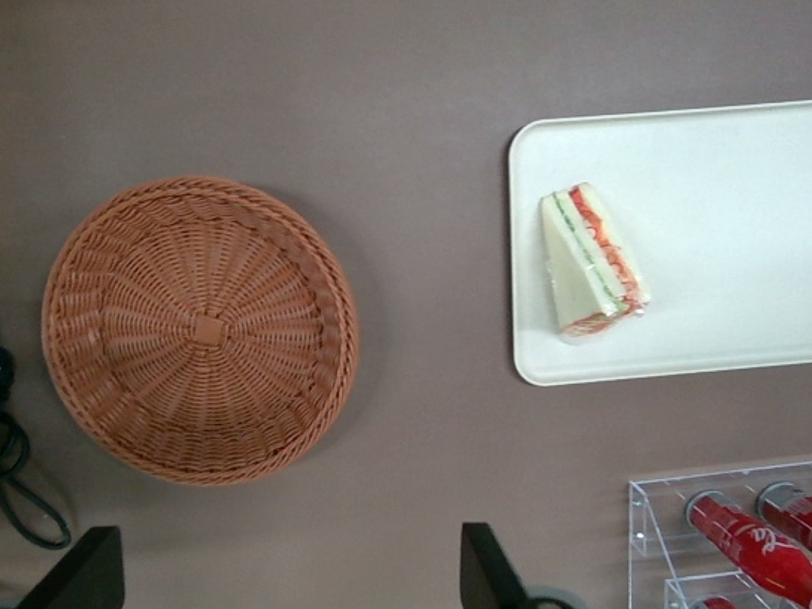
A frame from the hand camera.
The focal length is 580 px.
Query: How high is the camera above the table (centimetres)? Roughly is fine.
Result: 59 cm
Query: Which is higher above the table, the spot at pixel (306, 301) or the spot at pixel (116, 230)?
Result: the spot at pixel (116, 230)
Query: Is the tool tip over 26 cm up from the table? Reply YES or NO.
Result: YES
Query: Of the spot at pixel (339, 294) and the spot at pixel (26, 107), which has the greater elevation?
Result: the spot at pixel (339, 294)
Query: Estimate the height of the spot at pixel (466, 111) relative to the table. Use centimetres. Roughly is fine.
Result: 0 cm
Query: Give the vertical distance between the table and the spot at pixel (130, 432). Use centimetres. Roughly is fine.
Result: 4 cm
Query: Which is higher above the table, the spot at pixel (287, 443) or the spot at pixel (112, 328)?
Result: the spot at pixel (287, 443)
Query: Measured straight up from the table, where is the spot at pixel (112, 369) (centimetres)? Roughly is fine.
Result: 2 cm
